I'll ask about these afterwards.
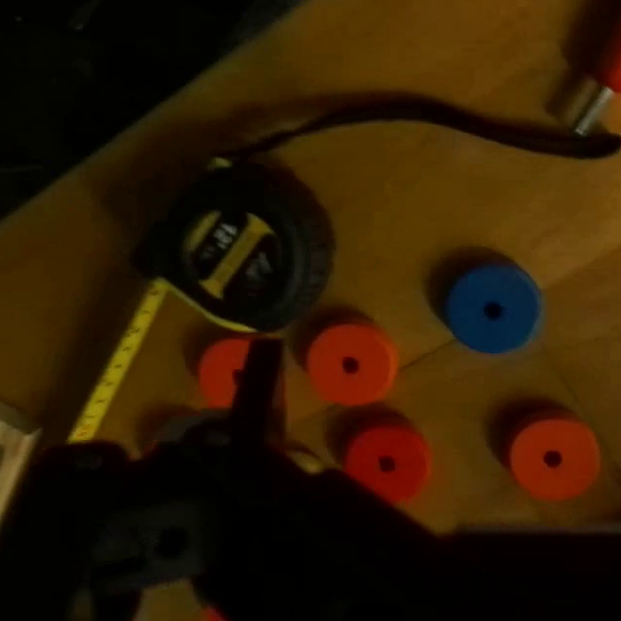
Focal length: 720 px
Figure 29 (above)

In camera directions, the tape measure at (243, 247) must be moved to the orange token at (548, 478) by 4.8 inches to the right, 3.8 inches down and 1.3 inches forward.
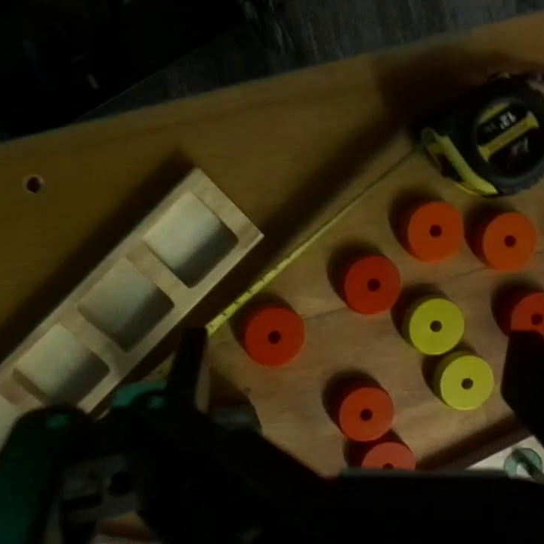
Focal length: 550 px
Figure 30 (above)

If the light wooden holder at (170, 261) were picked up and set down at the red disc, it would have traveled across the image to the right.
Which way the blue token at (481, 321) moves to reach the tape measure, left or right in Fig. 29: left.
